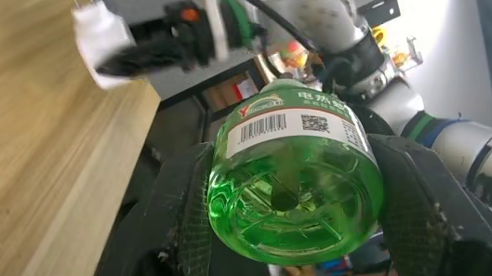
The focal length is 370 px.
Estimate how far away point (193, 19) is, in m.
0.323
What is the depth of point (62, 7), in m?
0.445
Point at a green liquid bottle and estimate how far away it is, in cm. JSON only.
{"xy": [292, 178], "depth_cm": 8.7}
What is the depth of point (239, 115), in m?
0.100
